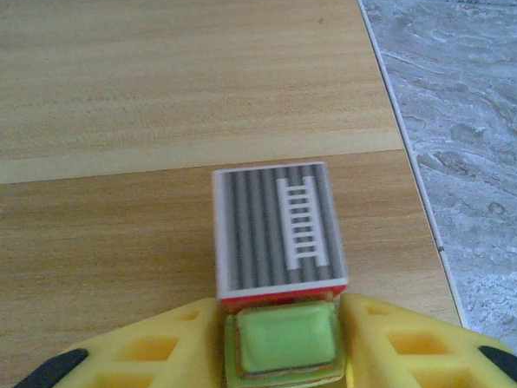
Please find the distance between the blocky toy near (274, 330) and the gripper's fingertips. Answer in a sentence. From the end effector fingertips to the blocky toy near (274, 330) it is 2.4 cm.
